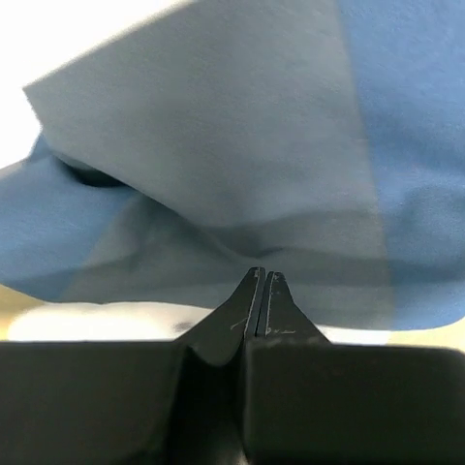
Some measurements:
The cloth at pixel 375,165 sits eight centimetres from the gripper's fingertips.
